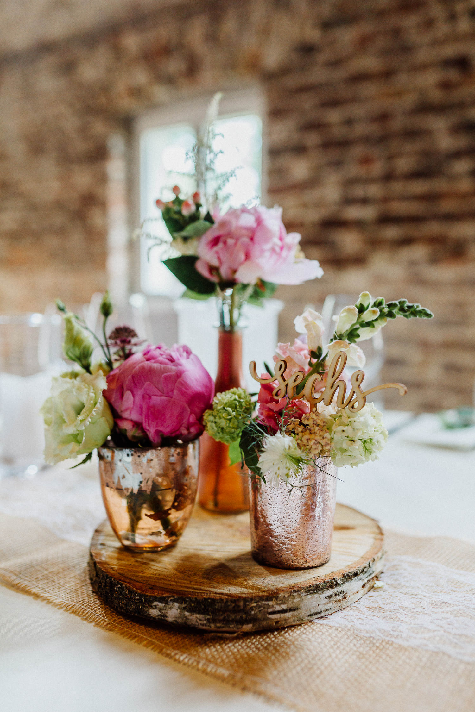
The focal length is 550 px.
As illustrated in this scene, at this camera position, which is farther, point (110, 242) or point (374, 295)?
point (110, 242)

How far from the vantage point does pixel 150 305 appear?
221cm

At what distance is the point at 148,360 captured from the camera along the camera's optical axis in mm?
597

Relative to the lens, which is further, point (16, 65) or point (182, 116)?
point (16, 65)

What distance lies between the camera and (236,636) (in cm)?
51

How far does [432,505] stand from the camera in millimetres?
849

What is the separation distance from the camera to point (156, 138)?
3.66 meters

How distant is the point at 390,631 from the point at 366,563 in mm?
84

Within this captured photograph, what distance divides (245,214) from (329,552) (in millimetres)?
397

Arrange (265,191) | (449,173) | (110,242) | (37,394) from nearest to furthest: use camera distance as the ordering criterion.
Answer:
(37,394) → (449,173) → (265,191) → (110,242)

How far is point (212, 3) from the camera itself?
306 centimetres

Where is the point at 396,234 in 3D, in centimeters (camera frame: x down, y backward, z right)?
(-60, -272, 79)

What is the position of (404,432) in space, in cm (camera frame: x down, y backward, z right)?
(18, -126, 38)

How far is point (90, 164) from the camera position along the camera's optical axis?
373 cm

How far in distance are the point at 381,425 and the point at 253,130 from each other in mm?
3047

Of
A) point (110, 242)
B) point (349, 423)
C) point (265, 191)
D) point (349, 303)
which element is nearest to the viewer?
point (349, 423)

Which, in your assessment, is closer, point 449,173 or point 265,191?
point 449,173

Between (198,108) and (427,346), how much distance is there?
2.01 meters

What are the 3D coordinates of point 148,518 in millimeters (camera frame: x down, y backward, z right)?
(181, -614, -99)

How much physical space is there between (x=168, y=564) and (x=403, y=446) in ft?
2.34

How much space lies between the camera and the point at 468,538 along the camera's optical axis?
0.73 metres

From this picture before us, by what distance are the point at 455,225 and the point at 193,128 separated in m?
1.78

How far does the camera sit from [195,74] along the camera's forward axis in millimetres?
3188
